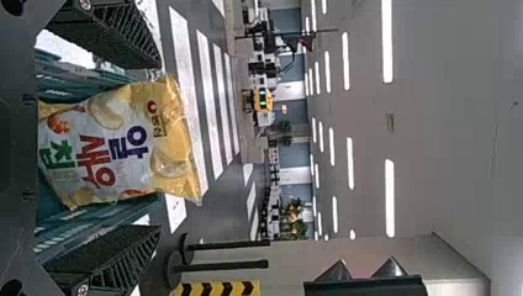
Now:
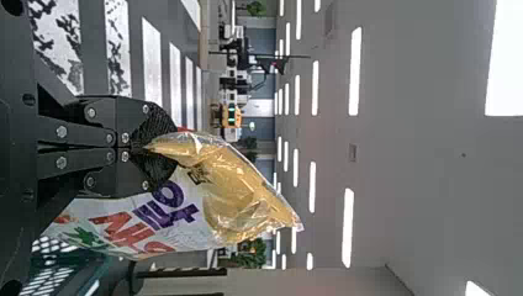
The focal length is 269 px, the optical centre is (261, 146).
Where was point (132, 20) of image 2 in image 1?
[160, 9]
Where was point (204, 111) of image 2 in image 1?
[235, 97]
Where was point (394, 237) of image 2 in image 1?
[440, 202]
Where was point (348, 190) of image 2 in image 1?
[388, 161]
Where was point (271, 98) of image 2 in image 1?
[302, 79]
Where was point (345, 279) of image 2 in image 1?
[390, 247]
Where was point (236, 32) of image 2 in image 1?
[260, 15]
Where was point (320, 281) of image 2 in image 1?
[363, 249]
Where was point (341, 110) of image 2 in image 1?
[374, 79]
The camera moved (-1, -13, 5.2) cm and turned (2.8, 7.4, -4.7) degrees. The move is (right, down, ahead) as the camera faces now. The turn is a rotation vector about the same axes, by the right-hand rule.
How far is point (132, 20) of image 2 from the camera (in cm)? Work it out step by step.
In image 1: (160, 9)
Lens distortion: small
Without the rotation = (160, 9) rotated by (-2.8, -7.4, 4.7) degrees = (133, 9)
Parallax in y = 9 - 20 = -11 px
Pixels from centre = 9 - 146 = -137 px
Depth = (focal length * move down - pixels from centre * move ahead) / parallax = (269 * (-13) - (-137) * 5.2) / (-11) = (-3497 - (-712.4)) / (-11) = -2784.6 / (-11) = 253.1 cm
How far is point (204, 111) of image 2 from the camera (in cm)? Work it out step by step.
In image 1: (235, 97)
Lens distortion: small
Without the rotation = (235, 97) rotated by (-2.8, -7.4, 4.7) degrees = (203, 106)
Parallax in y = 106 - 111 = -5 px, too small to triangulate
Depth by eye: about 623.8 cm
